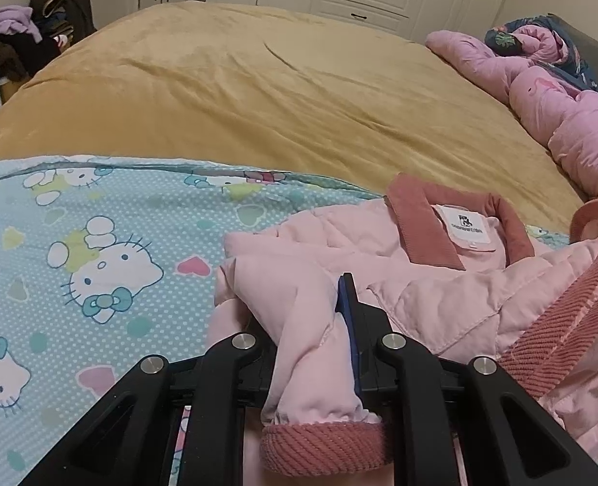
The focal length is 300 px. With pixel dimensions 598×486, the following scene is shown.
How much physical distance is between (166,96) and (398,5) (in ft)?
7.490

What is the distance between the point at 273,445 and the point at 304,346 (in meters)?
0.030

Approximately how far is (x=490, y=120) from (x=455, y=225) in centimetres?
65.1

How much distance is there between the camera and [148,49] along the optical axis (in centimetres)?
55.2

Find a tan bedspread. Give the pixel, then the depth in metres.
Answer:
(269, 98), 0.473 metres

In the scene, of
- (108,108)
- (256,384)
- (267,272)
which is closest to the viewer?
(256,384)

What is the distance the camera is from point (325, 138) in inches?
16.84

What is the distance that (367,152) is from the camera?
428 millimetres

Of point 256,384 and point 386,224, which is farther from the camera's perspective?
point 386,224

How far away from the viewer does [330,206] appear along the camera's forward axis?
315 mm

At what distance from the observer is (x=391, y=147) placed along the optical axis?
1.485 feet

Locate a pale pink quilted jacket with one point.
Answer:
(463, 302)

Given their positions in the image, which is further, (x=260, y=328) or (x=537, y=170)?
(x=537, y=170)

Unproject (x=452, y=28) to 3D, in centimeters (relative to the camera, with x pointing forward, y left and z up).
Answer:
(180.1, -130.3, 181.0)

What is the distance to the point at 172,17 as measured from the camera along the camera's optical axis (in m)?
0.772

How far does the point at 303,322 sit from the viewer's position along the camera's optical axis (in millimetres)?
87

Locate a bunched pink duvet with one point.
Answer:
[584, 118]

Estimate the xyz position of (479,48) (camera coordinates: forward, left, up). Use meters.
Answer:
(0.939, -0.803, 0.853)

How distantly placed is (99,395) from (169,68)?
0.584m

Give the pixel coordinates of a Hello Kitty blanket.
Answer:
[51,292]

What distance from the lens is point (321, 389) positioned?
0.071m
